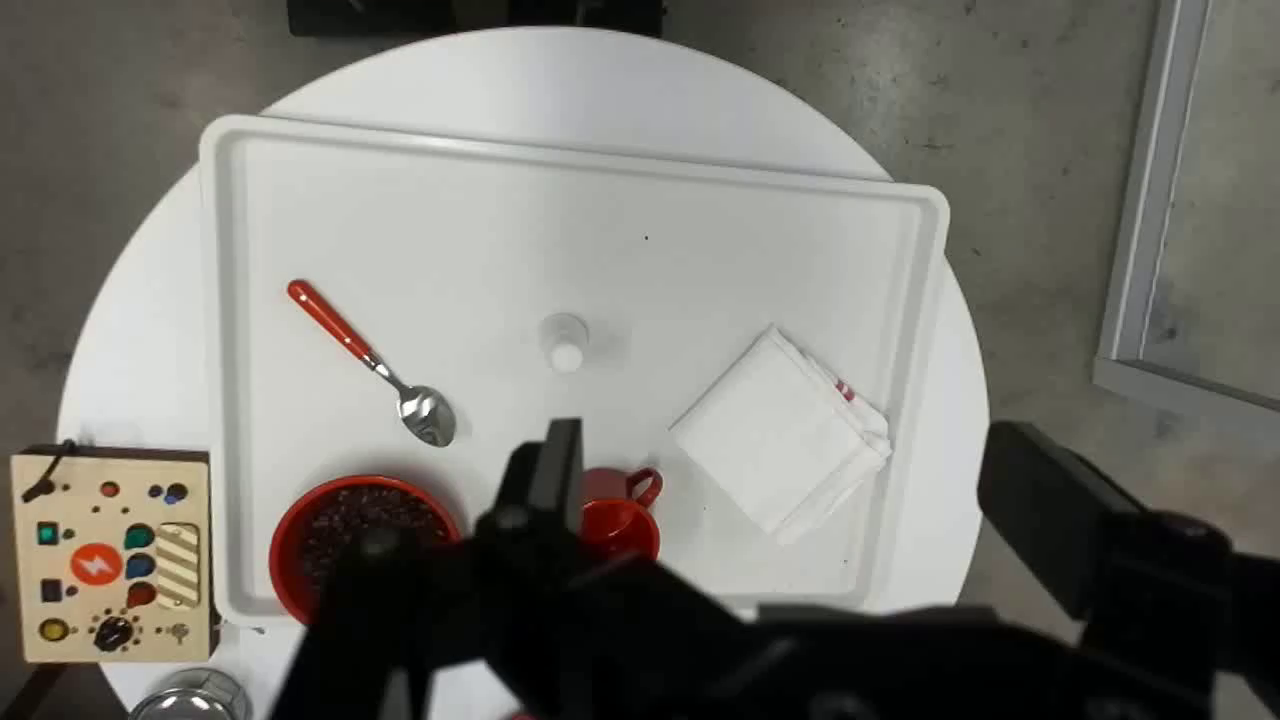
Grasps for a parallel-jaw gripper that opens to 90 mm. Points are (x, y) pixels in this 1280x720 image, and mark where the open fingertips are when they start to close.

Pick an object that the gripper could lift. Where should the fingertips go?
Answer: [[532, 353], [595, 340]]

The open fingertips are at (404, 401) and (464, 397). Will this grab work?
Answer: No

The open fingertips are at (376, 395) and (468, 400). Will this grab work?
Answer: No

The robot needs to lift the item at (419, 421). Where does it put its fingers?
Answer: [[389, 420], [480, 427]]

